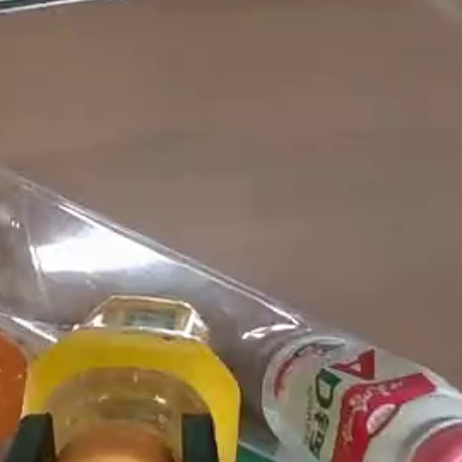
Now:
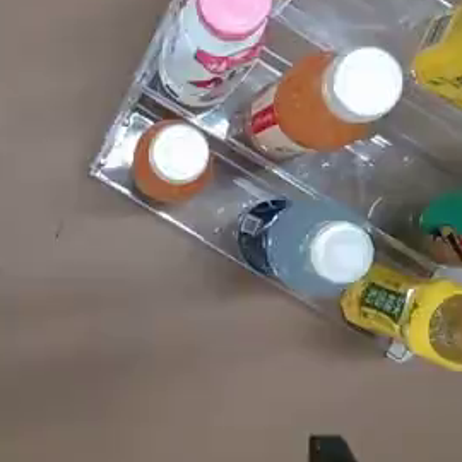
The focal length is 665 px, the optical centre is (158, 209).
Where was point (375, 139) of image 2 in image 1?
hidden
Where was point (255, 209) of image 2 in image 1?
hidden
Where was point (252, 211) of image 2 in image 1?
hidden
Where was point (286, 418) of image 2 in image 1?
out of view
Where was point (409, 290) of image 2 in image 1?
out of view
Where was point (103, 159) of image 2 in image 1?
out of view
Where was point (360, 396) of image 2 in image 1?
out of view
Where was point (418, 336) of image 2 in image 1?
out of view
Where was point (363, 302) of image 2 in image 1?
out of view
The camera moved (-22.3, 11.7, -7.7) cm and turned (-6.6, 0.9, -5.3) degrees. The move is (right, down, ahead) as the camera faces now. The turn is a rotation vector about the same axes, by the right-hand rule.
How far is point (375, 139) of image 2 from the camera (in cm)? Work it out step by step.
Same point in image 1: hidden, so can't triangulate
Depth by eye ≈ 57.9 cm
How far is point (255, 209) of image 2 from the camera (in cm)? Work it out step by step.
Same point in image 1: hidden, so can't triangulate
Depth by eye ≈ 62.3 cm
